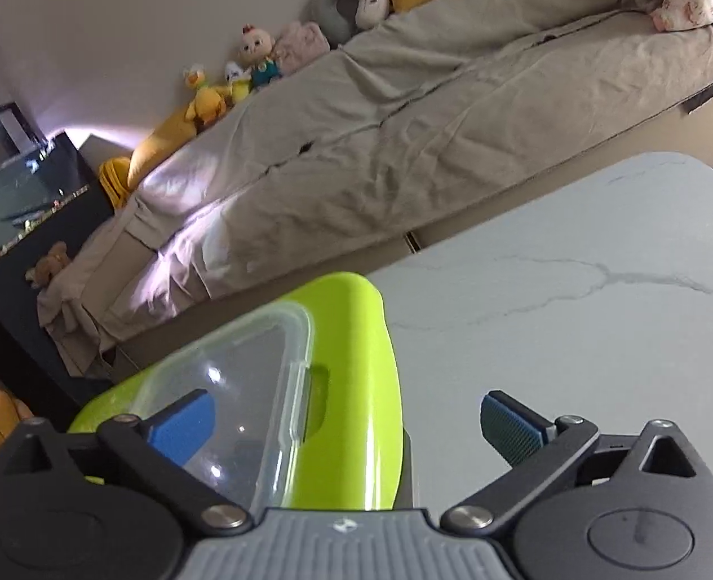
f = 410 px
Give an estimate of the distance between the point at (401, 264) and the point at (230, 64). Answer in a sentence. Taking depth into account, the point at (401, 264) and the point at (230, 64) are 140 cm apart.
how far away is the point at (401, 264) from the camera in this shot
Answer in a sentence. The depth of the point at (401, 264) is 58 cm.
How far is the point at (164, 49) from where the picture was taken? Answer in a sentence. The range from the camera to the point at (164, 49) is 148 cm.
I'd like to know the distance between the point at (250, 163) and the point at (197, 168). Answer in a sentence. As the crow flies, the point at (250, 163) to the point at (197, 168) is 24 cm.
Camera-to-point at (197, 168) range? Answer in a sentence. The camera depth at the point at (197, 168) is 156 cm.
What is the true 3D distance from the point at (164, 49) to the point at (156, 107)? Answer in a sentence. distance from the point at (164, 49) to the point at (156, 107) is roughly 28 cm
